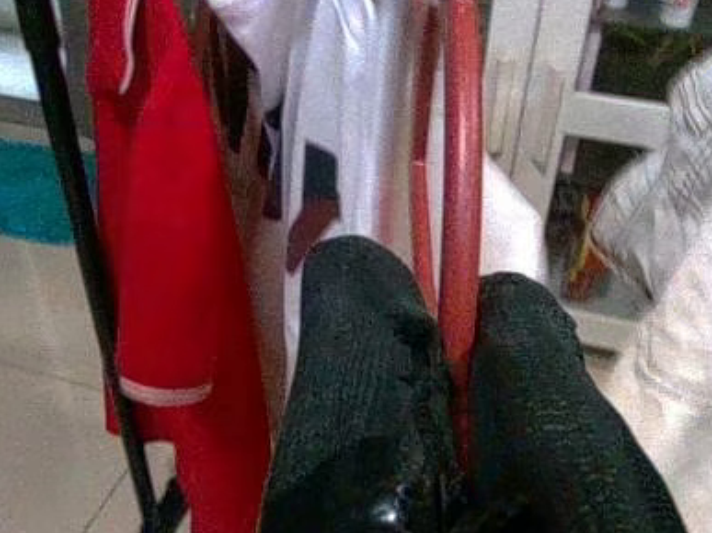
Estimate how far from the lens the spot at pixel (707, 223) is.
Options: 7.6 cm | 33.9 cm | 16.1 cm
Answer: 33.9 cm
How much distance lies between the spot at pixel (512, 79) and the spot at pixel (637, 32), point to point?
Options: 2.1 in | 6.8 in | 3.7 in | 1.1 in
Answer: 6.8 in
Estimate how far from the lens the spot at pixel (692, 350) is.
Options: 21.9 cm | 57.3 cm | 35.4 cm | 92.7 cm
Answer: 35.4 cm
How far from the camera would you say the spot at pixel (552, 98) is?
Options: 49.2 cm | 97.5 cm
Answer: 97.5 cm
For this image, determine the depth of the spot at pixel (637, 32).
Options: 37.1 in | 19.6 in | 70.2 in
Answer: 37.1 in
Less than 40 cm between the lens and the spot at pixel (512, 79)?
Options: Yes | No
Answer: No
